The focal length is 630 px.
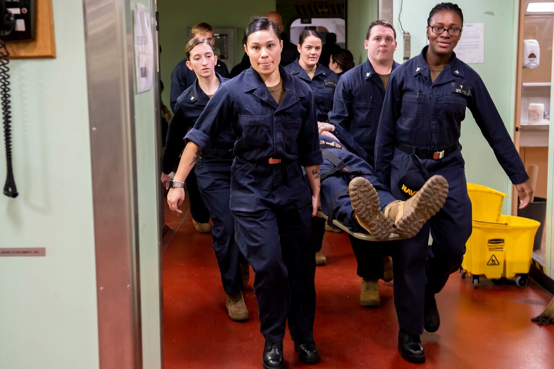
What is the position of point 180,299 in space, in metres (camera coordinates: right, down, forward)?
(-0.64, 0.77, 4.20)

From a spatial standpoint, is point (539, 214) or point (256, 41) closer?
point (256, 41)

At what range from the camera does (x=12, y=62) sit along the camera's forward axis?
6.21 ft

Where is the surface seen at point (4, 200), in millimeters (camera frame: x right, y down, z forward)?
(-854, 50, 1969)

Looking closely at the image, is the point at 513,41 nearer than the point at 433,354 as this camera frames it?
No

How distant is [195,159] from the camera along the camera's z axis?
288 centimetres

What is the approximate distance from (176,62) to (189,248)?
3.95 metres

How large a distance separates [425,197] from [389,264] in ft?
5.34

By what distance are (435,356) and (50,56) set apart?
242 cm

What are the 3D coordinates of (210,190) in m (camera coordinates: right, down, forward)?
(-0.41, 0.03, 3.86)

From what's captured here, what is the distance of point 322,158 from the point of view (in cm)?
312

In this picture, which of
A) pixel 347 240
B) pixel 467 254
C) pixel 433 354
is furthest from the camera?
pixel 347 240

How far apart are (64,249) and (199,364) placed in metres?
1.44

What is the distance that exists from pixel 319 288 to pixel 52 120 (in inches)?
110

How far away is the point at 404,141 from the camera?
3.33 meters

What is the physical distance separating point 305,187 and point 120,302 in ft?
4.08

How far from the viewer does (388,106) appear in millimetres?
3371

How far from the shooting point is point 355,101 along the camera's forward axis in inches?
164

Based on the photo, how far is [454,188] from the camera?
321 cm

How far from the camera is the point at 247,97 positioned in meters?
2.90

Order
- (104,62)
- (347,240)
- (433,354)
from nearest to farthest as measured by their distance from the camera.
(104,62) < (433,354) < (347,240)

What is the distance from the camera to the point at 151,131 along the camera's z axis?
88.8 inches
